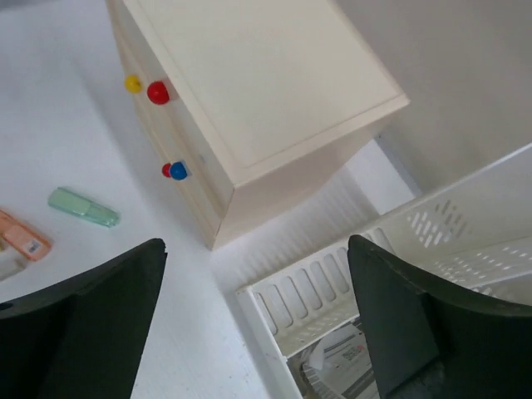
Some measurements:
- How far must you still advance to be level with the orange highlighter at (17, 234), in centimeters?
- Around 13.4 cm
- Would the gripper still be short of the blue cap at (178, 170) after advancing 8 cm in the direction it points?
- Yes
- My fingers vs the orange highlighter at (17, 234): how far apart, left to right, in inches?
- Left: 11.2 in
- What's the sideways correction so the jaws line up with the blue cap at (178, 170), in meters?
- Left: 0.084 m
